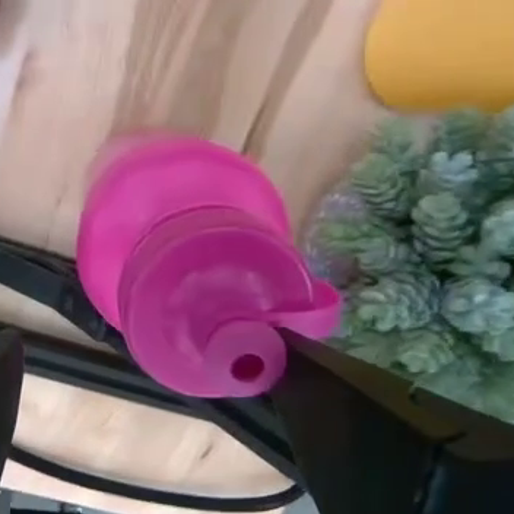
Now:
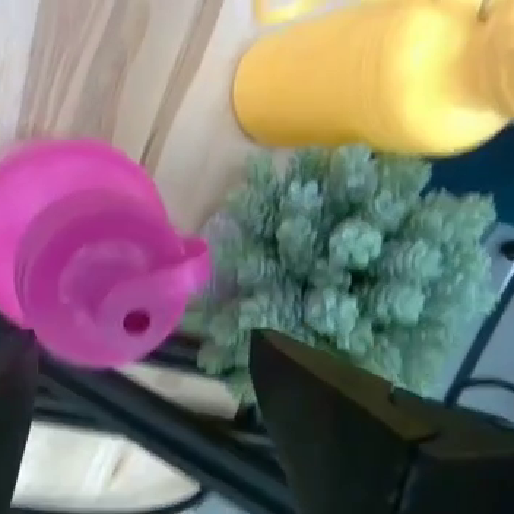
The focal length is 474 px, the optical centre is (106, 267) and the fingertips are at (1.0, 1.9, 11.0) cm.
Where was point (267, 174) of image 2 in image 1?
[403, 142]
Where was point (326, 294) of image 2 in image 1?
[474, 286]
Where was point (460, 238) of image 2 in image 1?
out of view
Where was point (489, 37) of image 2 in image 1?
out of view
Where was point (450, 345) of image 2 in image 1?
out of view
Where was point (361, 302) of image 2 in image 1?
out of view
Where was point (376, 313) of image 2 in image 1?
out of view
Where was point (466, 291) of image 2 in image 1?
out of view
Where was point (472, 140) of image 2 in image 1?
out of view
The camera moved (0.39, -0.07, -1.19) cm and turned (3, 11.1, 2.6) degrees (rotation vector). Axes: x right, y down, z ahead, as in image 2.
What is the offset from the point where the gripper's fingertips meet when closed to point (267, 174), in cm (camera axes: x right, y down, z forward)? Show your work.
Match in image 1: (403, 142)
Lens distortion: small, but there's too little parallax to triangulate reliably
Estimated depth ≈ 24.4 cm
Right of the camera = (x - centre x) × depth / focal length = (267 - 106) × 24.4 / 474 = 8.3 cm
Down from the camera = (y - centre y) × depth / focal length = (174 - 267) × 24.4 / 474 = -4.8 cm
From the fingertips = (right, down, depth) - fingertips = (8.3, -4.8, 24.4) - (1.0, 1.9, 11.0) = (7.3, -6.7, 13.4) cm
Would the fingertips close on that exact spot? no
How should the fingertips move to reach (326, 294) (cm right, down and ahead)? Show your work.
Match in image 1: (474, 286)
Lens distortion: small, but there's too little parallax to triangulate reliably
Estimated depth ≈ 20.8 cm
Right of the camera = (x - centre x) × depth / focal length = (326 - 106) × 20.8 / 474 = 9.7 cm
Down from the camera = (y - centre y) × depth / focal length = (294 - 267) × 20.8 / 474 = 1.2 cm
From the fingertips = (right, down, depth) - fingertips = (9.7, 1.2, 20.8) - (1.0, 1.9, 11.0) = (8.7, -0.7, 9.8) cm
Would the fingertips close on that exact spot? no
